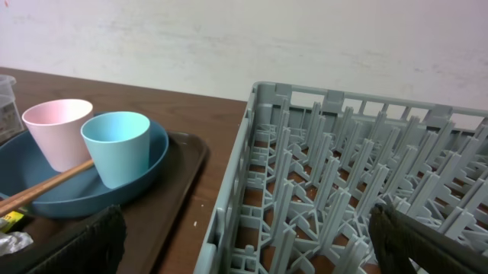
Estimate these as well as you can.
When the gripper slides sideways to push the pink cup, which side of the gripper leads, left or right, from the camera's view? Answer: left
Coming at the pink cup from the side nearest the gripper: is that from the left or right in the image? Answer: right
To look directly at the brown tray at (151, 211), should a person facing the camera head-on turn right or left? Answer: right
